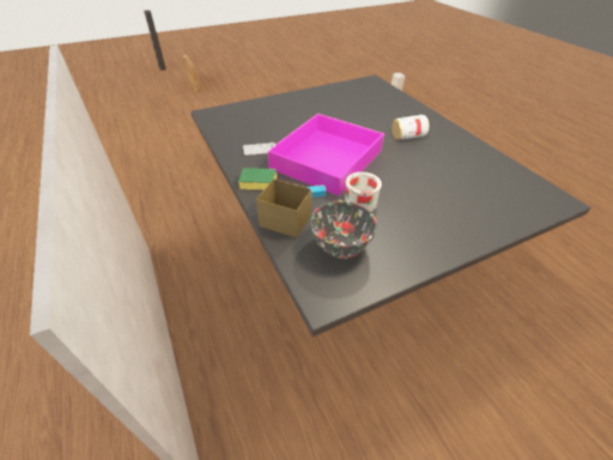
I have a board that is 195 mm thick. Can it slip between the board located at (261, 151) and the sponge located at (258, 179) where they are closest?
No.
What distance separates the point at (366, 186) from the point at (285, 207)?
294 mm.
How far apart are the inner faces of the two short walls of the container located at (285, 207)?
111 mm.
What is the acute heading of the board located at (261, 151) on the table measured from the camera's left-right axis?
11 deg.
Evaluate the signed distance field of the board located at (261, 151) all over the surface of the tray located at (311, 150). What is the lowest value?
30 mm.
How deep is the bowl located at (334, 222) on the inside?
77 mm.
